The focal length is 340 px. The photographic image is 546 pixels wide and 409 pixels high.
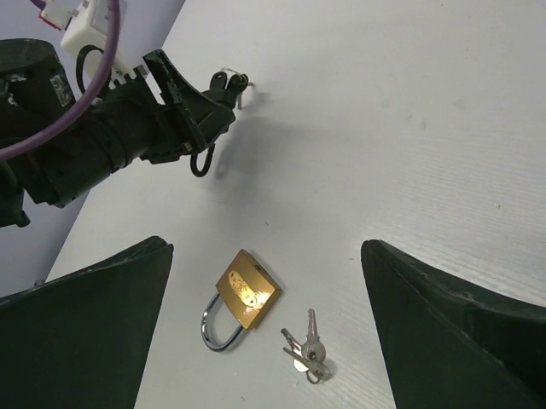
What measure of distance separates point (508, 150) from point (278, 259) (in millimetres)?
213

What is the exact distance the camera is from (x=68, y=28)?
0.927 ft

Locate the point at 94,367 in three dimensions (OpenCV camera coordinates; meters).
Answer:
(-0.046, 0.043, 0.085)

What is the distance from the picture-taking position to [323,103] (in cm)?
37.2

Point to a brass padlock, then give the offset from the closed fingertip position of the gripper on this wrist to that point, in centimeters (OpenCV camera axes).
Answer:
(246, 291), offset (-2.2, 6.9, 17.7)

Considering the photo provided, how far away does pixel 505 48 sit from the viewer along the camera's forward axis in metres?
0.27

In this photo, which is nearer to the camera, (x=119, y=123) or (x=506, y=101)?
(x=506, y=101)

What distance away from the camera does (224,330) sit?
34.7 cm

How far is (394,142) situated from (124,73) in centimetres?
25.1

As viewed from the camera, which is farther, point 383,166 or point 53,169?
point 383,166

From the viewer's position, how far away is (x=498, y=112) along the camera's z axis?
10.06 inches

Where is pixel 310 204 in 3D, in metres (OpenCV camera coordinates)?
(0.039, 0.003, 0.335)

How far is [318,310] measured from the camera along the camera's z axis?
0.952 ft

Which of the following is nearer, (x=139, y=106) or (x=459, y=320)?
(x=459, y=320)

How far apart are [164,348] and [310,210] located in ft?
0.79

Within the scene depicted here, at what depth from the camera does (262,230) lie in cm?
36.3

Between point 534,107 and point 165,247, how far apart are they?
0.891 ft

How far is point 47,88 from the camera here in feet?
0.72

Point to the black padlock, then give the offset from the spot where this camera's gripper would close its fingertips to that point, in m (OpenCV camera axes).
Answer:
(195,169), offset (-0.092, -0.060, 0.274)
